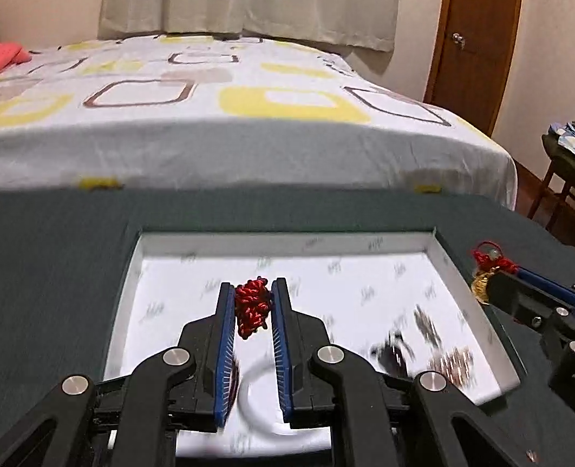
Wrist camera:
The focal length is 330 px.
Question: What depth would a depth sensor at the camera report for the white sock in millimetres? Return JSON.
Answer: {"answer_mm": null}

Question: Locate the wooden door and estimate the distance from the camera (millimetres). Return JSON.
Answer: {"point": [480, 21], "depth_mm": 1681}

Question: What is the distance between the camera and pixel (x=490, y=297) in millimetres? Return JSON.
Answer: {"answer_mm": 154}

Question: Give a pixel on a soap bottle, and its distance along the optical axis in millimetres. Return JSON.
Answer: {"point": null, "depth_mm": null}

Question: Is there a bed in view? Return JSON.
Answer: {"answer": true}

Question: Estimate the camera's range to pixel (x=151, y=59). In millimetres, please. Return JSON.
Answer: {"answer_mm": 917}

